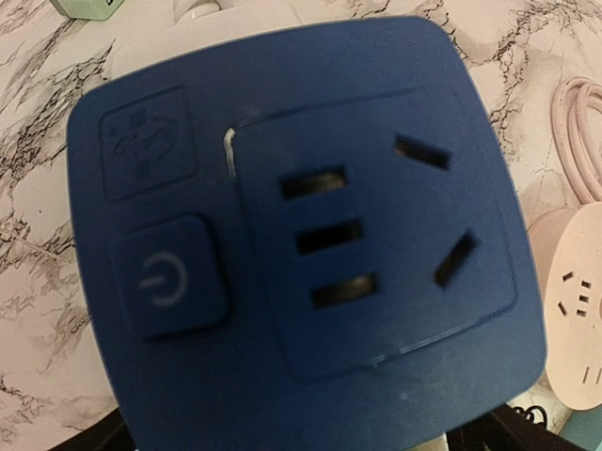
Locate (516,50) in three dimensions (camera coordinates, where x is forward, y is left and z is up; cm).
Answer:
(14.6, -13.1, 11.3)

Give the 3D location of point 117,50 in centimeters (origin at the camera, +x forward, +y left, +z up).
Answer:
(13.1, 10.2, 9.8)

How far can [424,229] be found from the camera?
35 mm

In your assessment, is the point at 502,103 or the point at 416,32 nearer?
the point at 416,32

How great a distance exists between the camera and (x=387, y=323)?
34 mm

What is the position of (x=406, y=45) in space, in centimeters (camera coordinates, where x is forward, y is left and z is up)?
(3.8, -1.4, 2.6)

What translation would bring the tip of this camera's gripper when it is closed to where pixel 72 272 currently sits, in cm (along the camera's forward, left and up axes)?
(2.3, 10.7, 3.5)

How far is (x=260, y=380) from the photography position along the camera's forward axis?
0.032 metres

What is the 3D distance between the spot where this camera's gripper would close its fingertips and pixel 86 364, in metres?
0.103

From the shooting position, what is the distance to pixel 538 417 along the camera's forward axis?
0.389 ft

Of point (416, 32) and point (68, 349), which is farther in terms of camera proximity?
point (68, 349)

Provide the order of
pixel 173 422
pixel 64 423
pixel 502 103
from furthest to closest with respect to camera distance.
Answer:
1. pixel 502 103
2. pixel 64 423
3. pixel 173 422

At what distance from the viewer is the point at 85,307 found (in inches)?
4.53

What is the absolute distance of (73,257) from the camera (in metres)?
0.117

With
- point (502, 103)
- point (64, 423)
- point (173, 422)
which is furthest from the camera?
point (502, 103)

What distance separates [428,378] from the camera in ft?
0.110

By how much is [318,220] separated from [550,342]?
12.2cm

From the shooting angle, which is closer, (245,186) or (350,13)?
(245,186)

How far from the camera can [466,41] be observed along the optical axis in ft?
0.469

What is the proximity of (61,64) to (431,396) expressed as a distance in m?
0.218

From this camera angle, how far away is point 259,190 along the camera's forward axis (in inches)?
1.36

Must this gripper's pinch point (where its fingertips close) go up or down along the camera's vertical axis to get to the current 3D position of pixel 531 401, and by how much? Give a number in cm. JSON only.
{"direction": "down", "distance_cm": 3.5}

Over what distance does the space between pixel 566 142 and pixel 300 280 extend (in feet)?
0.629

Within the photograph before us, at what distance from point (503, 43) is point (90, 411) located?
30.1 cm

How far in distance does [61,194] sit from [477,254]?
0.164 m

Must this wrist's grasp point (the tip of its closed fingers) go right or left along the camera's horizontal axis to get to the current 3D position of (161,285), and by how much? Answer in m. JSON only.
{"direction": "left", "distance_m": 0.017}

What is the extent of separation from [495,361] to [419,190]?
0.025 meters
